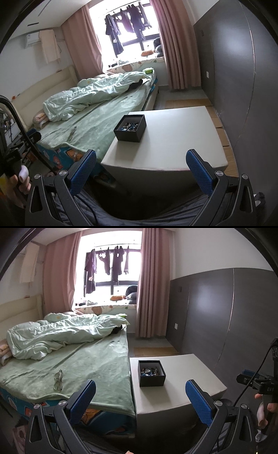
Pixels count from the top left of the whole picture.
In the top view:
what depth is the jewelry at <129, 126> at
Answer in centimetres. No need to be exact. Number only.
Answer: 47
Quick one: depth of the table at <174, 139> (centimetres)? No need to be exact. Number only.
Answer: 38
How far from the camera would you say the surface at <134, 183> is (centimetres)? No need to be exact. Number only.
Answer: 40
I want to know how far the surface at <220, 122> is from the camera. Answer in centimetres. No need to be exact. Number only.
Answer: 92
